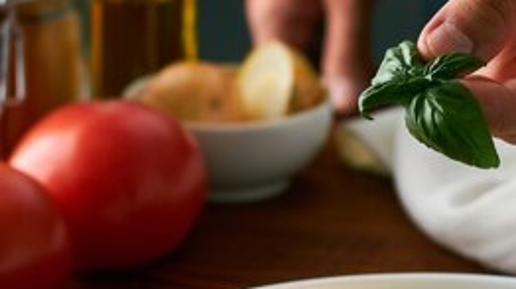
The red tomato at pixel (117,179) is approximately 0.08 meters in width.
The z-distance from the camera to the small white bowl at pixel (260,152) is 1.37 meters.
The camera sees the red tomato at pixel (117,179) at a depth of 1.27 meters.
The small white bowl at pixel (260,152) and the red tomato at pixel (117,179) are 0.12 meters apart.
